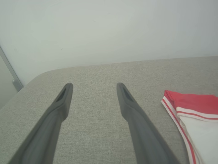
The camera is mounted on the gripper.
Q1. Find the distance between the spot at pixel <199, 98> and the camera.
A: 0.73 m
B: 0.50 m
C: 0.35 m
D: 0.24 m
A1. D

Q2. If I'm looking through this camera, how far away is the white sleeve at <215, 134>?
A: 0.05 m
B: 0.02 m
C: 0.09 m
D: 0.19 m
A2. D

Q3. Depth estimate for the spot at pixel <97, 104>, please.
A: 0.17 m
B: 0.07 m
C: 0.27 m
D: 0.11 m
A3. C

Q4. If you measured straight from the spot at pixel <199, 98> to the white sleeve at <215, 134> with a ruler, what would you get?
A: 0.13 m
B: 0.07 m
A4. B

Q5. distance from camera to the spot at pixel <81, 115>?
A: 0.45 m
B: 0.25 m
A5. B

